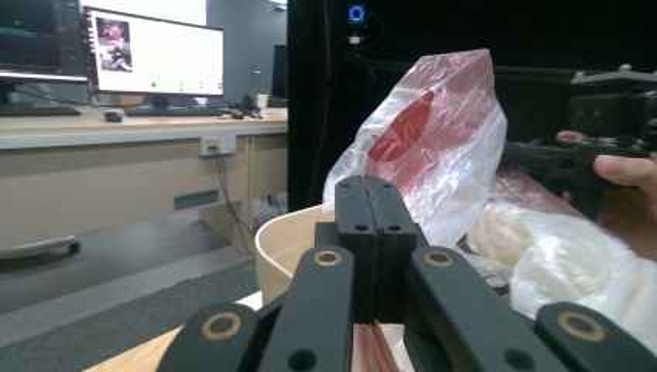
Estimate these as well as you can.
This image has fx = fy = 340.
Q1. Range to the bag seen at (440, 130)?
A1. 0.19 m.

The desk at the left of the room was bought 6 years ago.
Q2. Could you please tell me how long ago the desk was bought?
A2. The desk was bought 6 years ago.

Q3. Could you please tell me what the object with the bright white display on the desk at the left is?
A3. It is a computer monitor.

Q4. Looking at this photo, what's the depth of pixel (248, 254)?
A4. 1.87 m.

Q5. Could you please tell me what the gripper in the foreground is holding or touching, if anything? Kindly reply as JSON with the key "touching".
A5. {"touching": "crinkled translucent plastic"}

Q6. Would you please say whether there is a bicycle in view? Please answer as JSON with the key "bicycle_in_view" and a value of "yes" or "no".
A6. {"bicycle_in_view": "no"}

